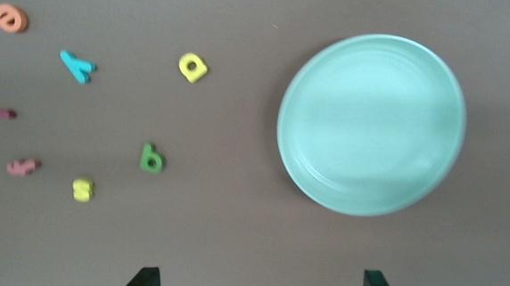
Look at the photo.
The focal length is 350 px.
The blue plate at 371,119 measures 0.199 metres across.
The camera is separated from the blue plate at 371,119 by 0.384 metres.
